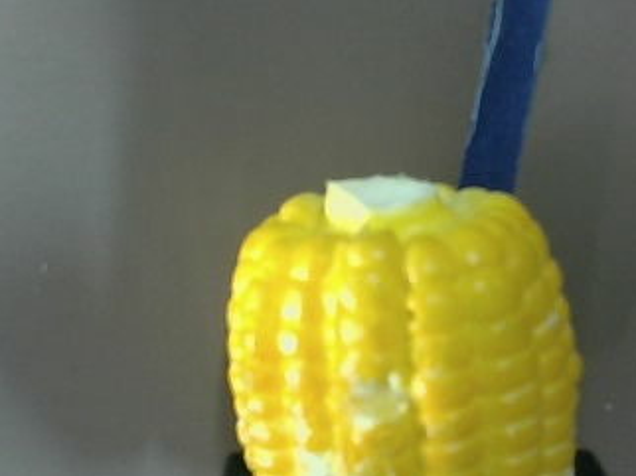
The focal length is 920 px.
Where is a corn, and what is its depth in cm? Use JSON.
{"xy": [407, 364], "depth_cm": 12.0}
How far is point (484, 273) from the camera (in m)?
0.121
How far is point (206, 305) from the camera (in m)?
0.161
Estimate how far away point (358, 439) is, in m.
0.121
